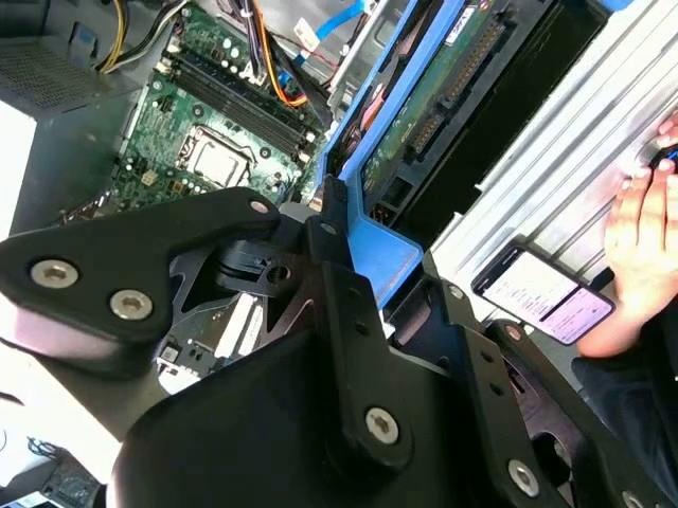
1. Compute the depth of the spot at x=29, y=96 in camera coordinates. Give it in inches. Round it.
11 inches
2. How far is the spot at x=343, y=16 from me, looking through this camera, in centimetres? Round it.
32 centimetres
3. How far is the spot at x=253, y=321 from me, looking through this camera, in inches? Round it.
19 inches
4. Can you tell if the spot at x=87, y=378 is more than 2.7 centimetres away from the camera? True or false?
True
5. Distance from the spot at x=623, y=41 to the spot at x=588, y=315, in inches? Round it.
12 inches
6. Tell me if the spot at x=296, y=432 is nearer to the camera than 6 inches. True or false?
True
